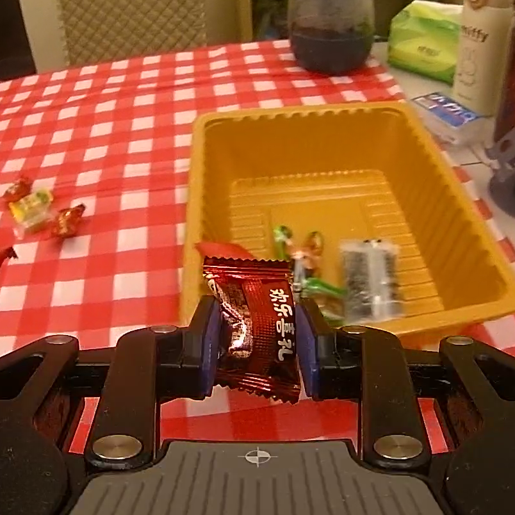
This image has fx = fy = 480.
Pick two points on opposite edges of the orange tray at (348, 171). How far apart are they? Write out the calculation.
True size ≈ 22.0 cm
Edge pixels: (188, 208), (487, 229)
Size in the image = sqrt((487 - 188)^2 + (229 - 208)^2) = 300 px
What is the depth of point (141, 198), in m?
0.47
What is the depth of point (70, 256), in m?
0.41
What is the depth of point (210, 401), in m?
0.29
